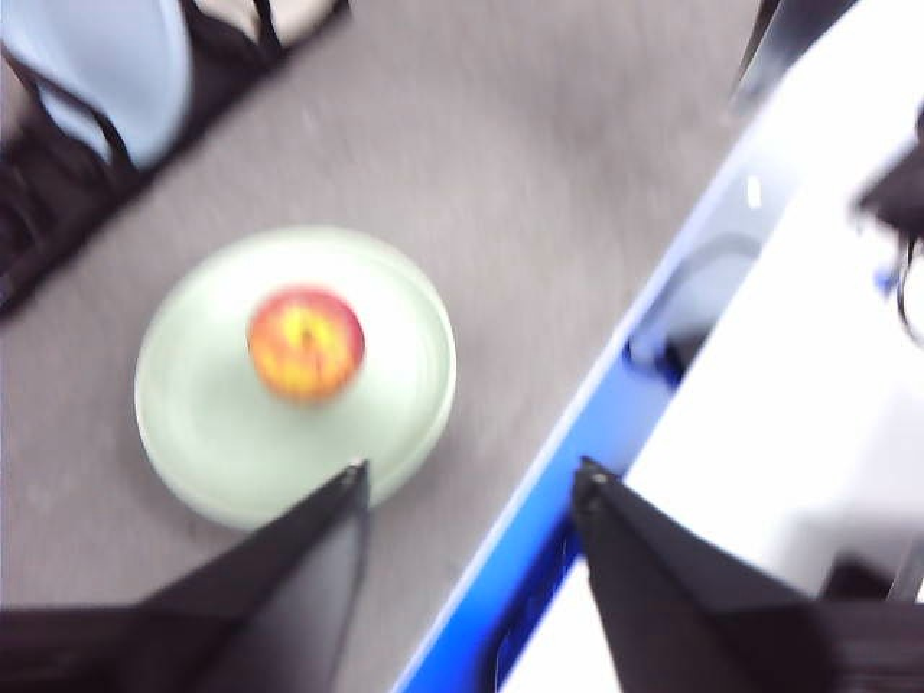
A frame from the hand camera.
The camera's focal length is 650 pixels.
Suppose the fingers open to 0.04 metres. Is the apple too wide to slip between them?
(A) Yes
(B) No
(A) Yes
Holding the camera still, in which sideways direction must the plate at pixel (218, 435) be moved to be centred in the image?
(A) left
(B) right
(B) right
As the camera sees it, how much left or right, up or down, and forward or back does the apple at pixel (305, 342) need to travel to get to the plate at pixel (218, 435)?
(A) right 0.065 metres, down 0.059 metres, forward 0.040 metres
(B) right 0.065 metres, up 0.059 metres, forward 0.040 metres
(C) left 0.065 metres, down 0.059 metres, forward 0.040 metres
(D) left 0.065 metres, up 0.059 metres, forward 0.040 metres
(C) left 0.065 metres, down 0.059 metres, forward 0.040 metres
